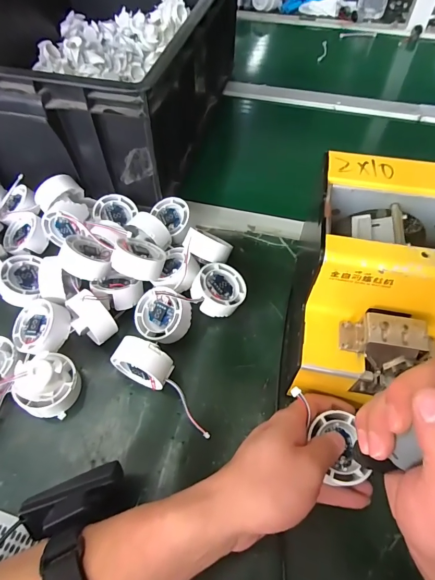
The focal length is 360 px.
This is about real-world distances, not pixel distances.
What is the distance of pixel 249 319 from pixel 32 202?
30.2 centimetres

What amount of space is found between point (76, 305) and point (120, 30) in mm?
610

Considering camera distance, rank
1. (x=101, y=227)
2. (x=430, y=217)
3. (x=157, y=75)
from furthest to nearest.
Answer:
1. (x=101, y=227)
2. (x=157, y=75)
3. (x=430, y=217)

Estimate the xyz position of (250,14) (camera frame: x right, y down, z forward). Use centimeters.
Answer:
(8.2, -68.5, 88.3)

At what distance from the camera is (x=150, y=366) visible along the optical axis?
307 millimetres

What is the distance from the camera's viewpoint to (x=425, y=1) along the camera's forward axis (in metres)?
0.759

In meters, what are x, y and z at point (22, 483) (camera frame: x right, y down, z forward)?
(-0.165, 0.163, 0.300)

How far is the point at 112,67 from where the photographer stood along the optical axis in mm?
578

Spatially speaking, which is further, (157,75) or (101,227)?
(101,227)

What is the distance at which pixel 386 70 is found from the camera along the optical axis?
0.891 metres

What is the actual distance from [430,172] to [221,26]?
454 mm

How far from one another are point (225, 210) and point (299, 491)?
0.348 m

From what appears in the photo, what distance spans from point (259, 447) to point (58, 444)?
0.626ft

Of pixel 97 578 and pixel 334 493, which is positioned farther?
pixel 334 493

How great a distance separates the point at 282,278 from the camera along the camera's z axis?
1.366 feet

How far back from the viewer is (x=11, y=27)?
1.967 ft

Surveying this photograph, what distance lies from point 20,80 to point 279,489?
431 mm

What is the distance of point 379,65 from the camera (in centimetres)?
89.4

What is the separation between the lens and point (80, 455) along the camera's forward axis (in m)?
0.314

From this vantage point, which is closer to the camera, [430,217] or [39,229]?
[430,217]

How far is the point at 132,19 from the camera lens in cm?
66.4

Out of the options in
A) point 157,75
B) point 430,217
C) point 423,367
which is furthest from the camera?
point 157,75

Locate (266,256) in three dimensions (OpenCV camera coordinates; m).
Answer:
(0.060, -0.041, 0.435)
